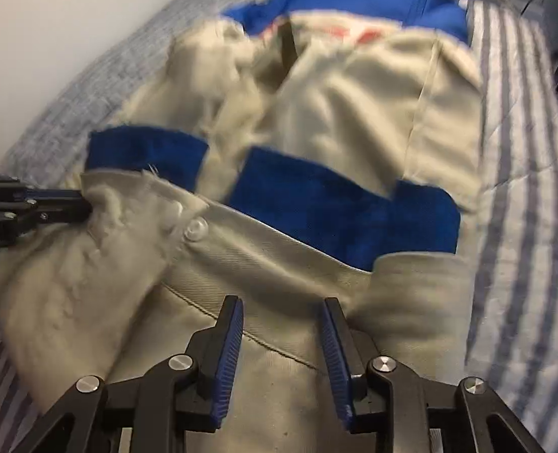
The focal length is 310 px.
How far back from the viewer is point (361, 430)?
0.065 meters

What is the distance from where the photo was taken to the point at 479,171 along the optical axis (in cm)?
15.9

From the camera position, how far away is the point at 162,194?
157 millimetres

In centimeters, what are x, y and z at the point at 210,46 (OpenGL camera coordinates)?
(-5.5, 14.5, -21.7)

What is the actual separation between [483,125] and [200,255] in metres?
0.206

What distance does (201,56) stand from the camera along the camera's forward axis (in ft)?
0.702

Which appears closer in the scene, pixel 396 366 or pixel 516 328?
pixel 396 366

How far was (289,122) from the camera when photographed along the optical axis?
6.47 inches

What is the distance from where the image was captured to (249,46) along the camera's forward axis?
210 mm

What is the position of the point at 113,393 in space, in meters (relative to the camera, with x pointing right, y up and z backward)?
(-0.044, -0.045, -0.067)

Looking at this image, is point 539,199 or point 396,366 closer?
point 396,366

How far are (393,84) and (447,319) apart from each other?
0.482ft

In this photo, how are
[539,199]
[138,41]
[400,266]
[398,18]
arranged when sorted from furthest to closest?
[138,41] → [398,18] → [539,199] → [400,266]

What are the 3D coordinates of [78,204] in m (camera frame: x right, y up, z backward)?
(-0.130, 0.014, -0.173)

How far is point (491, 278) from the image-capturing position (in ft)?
0.427

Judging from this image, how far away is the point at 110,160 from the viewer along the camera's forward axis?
18.0cm

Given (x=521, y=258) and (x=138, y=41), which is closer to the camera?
(x=521, y=258)

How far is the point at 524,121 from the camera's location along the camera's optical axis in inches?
6.93

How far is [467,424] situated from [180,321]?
0.121 m

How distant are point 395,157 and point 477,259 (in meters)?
0.069

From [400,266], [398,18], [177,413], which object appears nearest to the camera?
[177,413]

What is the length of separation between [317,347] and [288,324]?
0.63 inches

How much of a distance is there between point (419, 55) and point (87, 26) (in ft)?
1.841
